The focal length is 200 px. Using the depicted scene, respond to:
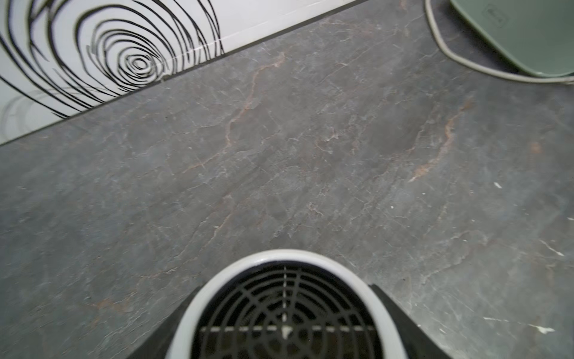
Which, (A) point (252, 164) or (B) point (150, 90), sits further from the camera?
(B) point (150, 90)

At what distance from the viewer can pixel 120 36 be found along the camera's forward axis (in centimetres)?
30.7

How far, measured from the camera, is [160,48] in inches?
13.51

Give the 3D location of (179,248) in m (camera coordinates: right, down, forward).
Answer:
(-0.133, 0.079, 0.253)

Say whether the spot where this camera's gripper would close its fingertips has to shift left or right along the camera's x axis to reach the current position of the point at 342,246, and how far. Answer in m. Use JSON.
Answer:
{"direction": "right", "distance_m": 0.070}

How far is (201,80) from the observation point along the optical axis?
0.34 metres

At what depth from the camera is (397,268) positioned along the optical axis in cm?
23.5

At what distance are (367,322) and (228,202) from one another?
0.757 ft

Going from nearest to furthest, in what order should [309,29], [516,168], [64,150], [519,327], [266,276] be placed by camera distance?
[266,276]
[519,327]
[516,168]
[64,150]
[309,29]

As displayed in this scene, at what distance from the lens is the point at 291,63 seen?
1.152ft

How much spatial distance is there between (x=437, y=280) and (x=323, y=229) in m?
0.14

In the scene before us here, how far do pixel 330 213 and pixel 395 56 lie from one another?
28.9 cm

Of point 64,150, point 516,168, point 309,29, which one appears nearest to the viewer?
point 516,168

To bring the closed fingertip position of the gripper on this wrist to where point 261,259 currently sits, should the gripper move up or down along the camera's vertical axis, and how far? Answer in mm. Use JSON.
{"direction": "up", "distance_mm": 21}

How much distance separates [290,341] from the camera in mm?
62

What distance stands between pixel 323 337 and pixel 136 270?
0.27 meters

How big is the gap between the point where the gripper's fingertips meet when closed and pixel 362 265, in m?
0.17

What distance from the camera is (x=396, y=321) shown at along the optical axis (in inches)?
2.48

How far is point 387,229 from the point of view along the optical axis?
9.89 inches

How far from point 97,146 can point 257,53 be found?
0.30m

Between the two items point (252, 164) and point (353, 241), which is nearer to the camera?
point (353, 241)

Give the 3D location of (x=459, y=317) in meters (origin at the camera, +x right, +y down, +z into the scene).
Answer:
(0.190, 0.138, 0.217)

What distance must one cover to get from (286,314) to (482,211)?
310mm

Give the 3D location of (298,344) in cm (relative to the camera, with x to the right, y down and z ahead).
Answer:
(0.4, 4.6, 6.1)

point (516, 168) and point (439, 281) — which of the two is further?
point (516, 168)

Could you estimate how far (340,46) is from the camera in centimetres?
36.0

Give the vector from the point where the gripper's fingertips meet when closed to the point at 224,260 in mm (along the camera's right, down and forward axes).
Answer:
(-75, 40, 151)
